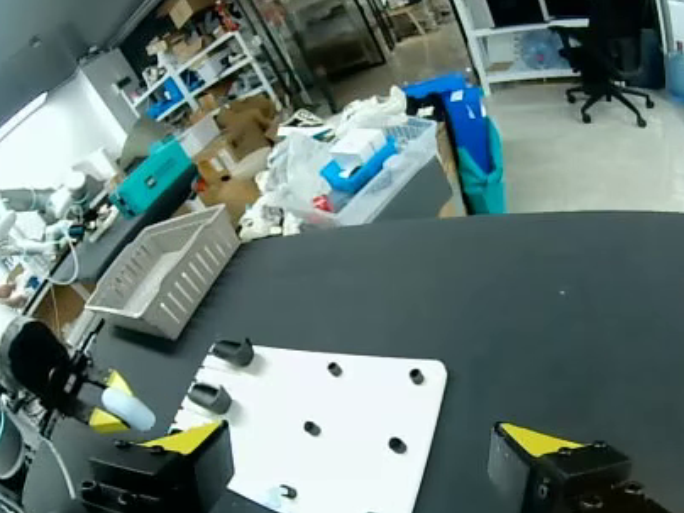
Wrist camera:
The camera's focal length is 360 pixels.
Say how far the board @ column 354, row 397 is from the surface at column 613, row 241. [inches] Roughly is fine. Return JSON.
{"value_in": 12}
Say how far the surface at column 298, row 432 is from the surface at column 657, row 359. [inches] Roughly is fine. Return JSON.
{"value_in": 12}
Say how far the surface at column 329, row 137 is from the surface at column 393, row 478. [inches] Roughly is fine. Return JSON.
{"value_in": 47}
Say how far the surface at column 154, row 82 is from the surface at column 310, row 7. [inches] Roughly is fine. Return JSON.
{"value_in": 92}
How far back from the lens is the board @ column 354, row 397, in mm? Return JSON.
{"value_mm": 290}
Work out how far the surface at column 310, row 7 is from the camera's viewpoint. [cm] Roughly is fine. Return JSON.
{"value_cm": 420}
